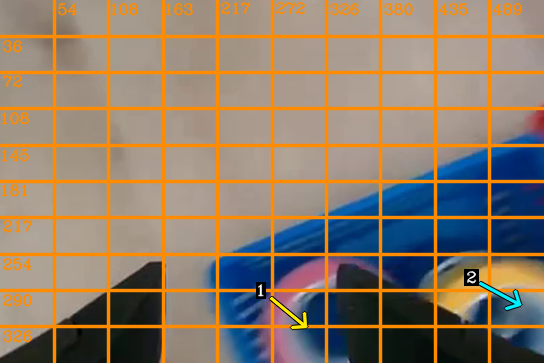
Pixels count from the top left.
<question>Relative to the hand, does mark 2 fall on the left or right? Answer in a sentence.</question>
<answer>I'm going with right.</answer>
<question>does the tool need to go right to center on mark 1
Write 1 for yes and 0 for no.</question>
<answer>1</answer>
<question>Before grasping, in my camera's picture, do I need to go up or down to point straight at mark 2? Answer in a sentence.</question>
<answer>It has to go down to point at mark 2.</answer>
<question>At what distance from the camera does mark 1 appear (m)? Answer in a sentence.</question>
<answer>That's 0.201 m.</answer>
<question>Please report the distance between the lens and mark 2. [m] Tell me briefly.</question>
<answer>Looks like 0.182 m.</answer>
